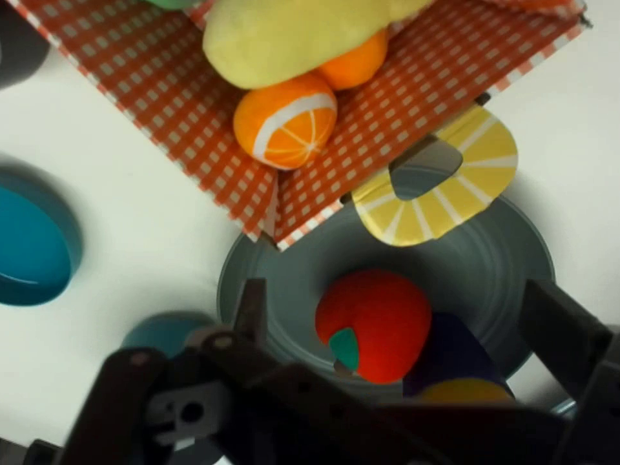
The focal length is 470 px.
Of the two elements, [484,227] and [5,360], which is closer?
[484,227]

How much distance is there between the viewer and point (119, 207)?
353 millimetres

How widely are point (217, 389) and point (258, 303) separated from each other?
0.032m

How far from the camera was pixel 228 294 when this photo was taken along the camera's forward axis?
0.356m

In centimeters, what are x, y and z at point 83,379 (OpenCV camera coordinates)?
(-22.2, 14.4, 45.9)

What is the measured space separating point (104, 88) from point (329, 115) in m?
0.106

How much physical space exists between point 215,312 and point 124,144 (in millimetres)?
155

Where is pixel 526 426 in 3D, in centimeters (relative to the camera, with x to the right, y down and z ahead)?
(4.1, 3.7, 9.1)

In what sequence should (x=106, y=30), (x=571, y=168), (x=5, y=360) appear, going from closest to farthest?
1. (x=106, y=30)
2. (x=571, y=168)
3. (x=5, y=360)

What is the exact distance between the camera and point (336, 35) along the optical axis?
199mm

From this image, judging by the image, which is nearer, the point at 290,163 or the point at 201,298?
the point at 290,163

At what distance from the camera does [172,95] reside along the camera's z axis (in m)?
0.238

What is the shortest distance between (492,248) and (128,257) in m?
0.280

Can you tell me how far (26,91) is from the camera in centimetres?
30.9

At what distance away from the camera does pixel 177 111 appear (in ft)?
0.775

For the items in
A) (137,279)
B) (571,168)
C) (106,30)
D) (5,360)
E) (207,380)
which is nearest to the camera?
(207,380)

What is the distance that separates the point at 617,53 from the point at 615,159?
0.235 ft

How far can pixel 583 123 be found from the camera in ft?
1.034

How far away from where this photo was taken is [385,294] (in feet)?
1.070

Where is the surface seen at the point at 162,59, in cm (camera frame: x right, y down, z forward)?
(-7.7, -9.0, 24.5)

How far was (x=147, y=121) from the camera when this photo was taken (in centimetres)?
21.9

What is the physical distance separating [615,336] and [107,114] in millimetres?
308
